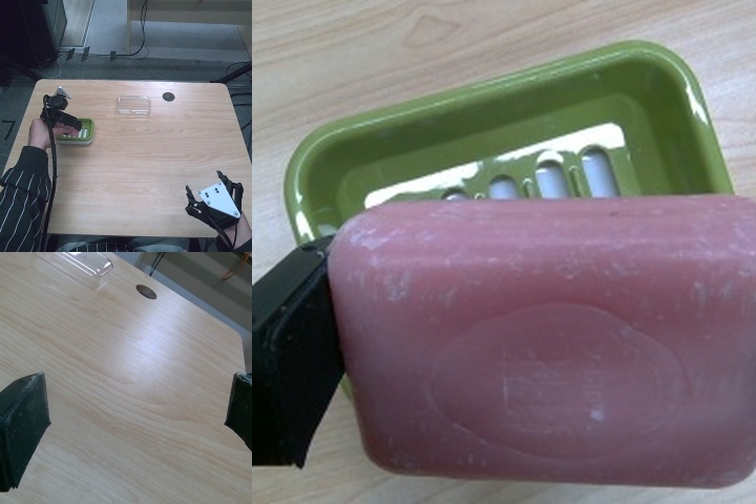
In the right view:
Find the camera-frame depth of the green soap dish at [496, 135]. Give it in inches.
6.1 inches

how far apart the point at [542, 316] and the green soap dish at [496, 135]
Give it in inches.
3.8 inches

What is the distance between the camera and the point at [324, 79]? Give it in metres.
0.167 metres

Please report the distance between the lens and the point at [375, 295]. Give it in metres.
0.075 metres

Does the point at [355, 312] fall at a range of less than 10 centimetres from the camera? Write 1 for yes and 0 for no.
1

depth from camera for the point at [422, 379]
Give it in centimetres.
8.0 centimetres

